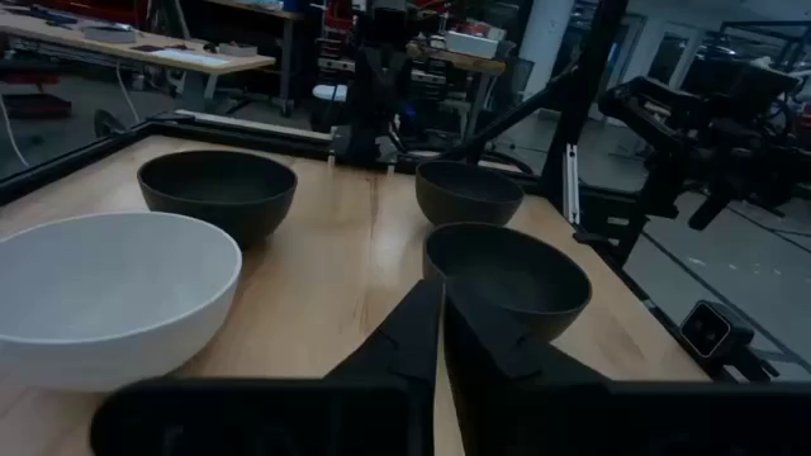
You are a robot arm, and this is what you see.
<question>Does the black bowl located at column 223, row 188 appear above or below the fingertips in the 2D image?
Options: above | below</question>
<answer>above</answer>
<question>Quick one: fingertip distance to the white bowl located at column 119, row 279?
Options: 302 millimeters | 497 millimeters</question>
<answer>302 millimeters</answer>
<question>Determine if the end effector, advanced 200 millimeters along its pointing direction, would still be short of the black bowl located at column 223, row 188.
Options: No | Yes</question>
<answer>Yes</answer>
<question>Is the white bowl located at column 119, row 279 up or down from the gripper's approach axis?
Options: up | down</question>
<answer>down</answer>
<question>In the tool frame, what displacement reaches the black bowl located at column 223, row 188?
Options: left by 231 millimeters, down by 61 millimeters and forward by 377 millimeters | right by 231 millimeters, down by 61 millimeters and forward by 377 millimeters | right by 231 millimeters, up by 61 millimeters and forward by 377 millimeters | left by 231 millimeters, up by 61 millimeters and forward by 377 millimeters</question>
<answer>left by 231 millimeters, down by 61 millimeters and forward by 377 millimeters</answer>
